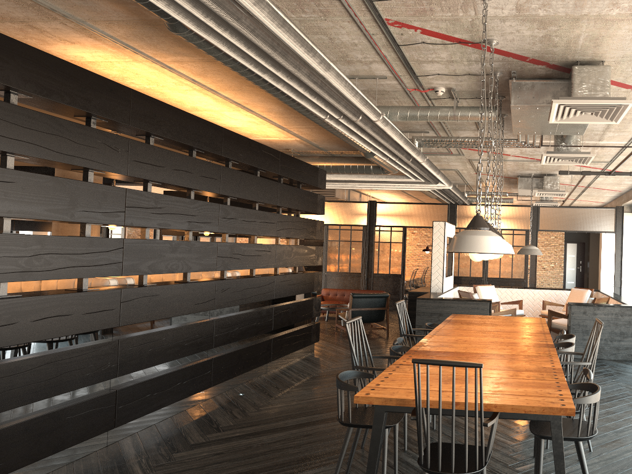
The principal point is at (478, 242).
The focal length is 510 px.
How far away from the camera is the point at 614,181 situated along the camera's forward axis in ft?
34.1

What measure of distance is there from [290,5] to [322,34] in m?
0.45

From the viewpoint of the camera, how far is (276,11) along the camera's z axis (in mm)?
2615

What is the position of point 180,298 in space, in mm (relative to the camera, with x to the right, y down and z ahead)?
(-2677, 505, 4610)

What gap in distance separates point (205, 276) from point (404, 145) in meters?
2.74

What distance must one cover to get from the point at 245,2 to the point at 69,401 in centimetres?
306

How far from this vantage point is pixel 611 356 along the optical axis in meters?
7.81

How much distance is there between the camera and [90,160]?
3.61 meters

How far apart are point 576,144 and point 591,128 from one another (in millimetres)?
301

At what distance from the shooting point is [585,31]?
3.52 meters

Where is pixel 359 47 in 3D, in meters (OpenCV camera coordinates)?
(-0.92, -1.49, 3.92)

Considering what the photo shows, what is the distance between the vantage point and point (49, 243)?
3.32m

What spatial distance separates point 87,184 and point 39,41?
1406mm

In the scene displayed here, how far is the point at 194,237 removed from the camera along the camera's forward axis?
28.8 ft

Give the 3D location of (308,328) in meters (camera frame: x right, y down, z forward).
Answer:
(-2.46, 1.25, 7.40)

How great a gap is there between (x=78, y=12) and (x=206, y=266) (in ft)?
7.68

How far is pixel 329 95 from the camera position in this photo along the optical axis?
153 inches

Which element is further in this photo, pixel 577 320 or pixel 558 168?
pixel 558 168

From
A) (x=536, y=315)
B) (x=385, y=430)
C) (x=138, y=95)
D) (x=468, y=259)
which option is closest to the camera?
(x=385, y=430)

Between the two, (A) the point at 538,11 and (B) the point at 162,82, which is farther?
(B) the point at 162,82

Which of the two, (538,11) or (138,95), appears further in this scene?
(138,95)

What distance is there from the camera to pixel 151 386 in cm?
428

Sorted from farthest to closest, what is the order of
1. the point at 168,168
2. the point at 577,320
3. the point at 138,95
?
1. the point at 577,320
2. the point at 168,168
3. the point at 138,95
